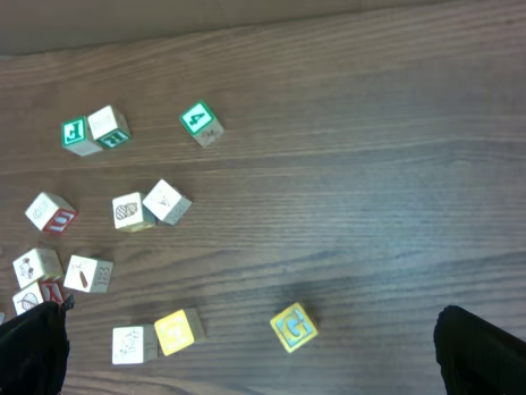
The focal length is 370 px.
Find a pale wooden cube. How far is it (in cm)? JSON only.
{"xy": [168, 206], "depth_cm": 35.0}
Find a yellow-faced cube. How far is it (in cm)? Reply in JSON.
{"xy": [294, 327], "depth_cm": 29.8}
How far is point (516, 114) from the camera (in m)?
0.33
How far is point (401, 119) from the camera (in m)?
0.35
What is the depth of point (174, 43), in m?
0.44
